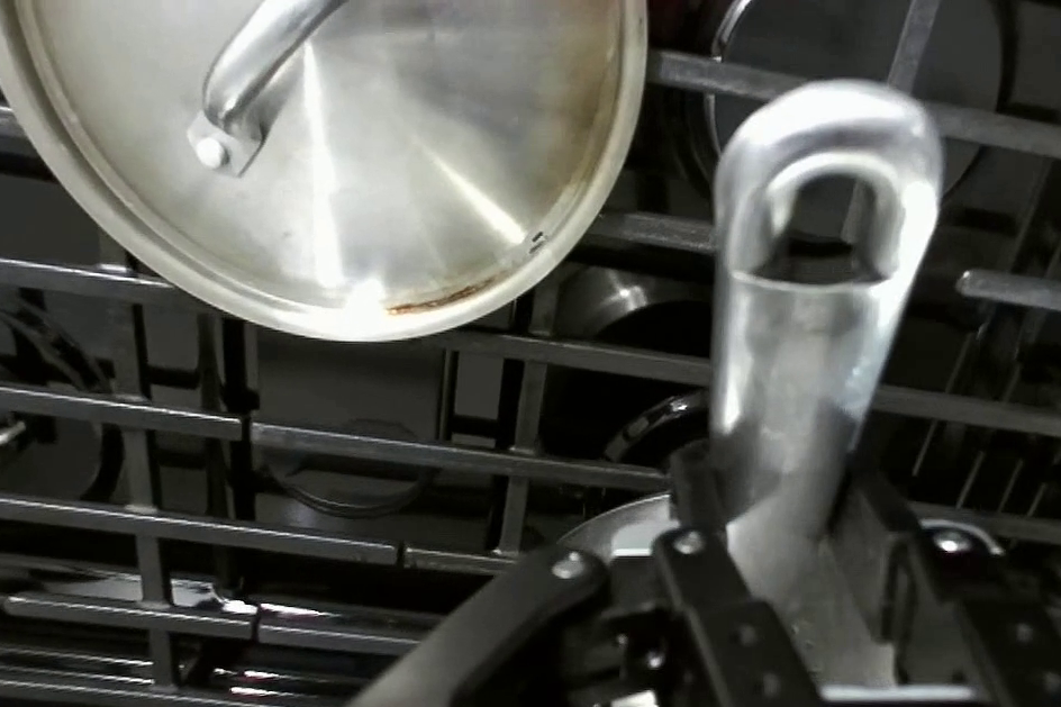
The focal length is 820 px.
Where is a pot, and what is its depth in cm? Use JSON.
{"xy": [346, 159], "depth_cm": 26.0}
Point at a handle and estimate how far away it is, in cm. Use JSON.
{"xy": [227, 130], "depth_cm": 22.8}
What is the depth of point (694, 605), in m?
0.103
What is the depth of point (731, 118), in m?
0.276
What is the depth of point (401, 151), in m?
0.261
